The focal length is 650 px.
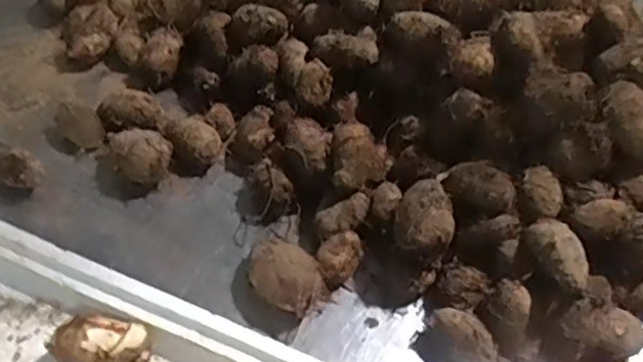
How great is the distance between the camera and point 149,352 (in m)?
0.512

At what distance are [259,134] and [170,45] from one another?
0.157 metres

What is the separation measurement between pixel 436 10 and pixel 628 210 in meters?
0.244

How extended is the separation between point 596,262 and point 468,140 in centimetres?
15.2

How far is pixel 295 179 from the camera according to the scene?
0.613 metres

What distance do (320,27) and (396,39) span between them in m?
0.097

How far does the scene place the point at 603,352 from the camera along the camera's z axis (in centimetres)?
51.3

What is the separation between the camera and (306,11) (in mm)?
666

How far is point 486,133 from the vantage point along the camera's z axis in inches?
22.75

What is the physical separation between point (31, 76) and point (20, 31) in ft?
0.247

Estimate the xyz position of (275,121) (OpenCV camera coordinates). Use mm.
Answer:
(-45, -60, 645)

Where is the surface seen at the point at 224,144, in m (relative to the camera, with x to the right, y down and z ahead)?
(-0.100, -0.038, 0.670)

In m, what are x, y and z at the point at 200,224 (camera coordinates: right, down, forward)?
(-0.116, 0.042, 0.619)

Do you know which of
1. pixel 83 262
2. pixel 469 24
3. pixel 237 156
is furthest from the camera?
pixel 237 156

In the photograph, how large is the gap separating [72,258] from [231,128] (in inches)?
8.59

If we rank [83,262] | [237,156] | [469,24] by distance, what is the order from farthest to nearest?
[237,156], [469,24], [83,262]

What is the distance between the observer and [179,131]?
0.638 m

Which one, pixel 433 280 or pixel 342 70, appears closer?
pixel 433 280

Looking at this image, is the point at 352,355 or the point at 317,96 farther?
the point at 317,96

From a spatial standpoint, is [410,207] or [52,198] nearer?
[410,207]

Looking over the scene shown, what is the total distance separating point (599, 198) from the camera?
0.531 m

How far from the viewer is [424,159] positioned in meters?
0.595

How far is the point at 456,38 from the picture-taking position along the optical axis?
1.933 feet
